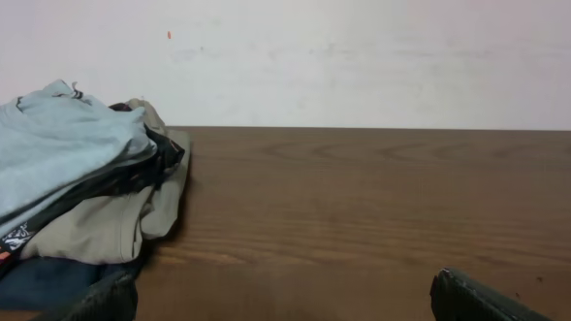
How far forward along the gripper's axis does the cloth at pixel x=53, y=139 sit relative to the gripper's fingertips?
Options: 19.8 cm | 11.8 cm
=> 19.8 cm
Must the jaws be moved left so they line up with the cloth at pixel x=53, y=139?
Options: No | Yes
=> Yes
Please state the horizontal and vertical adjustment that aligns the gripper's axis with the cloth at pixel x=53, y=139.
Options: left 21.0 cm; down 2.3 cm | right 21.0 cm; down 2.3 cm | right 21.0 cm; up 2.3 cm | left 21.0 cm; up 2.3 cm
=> left 21.0 cm; down 2.3 cm
